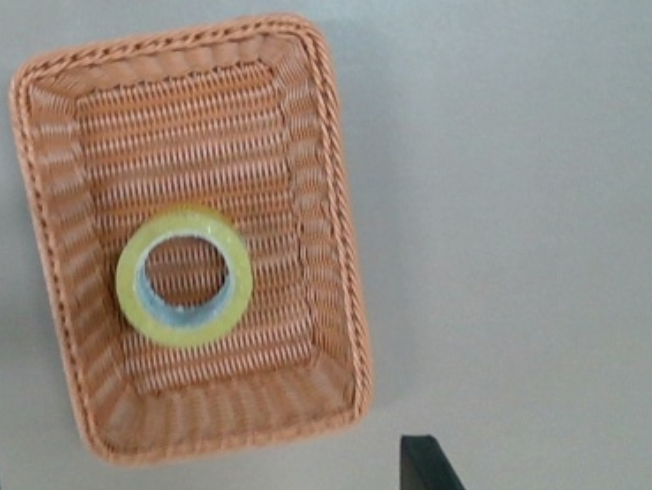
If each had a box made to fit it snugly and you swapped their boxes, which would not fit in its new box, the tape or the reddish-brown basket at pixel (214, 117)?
The reddish-brown basket.
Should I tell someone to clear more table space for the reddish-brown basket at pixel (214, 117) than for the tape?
Yes.
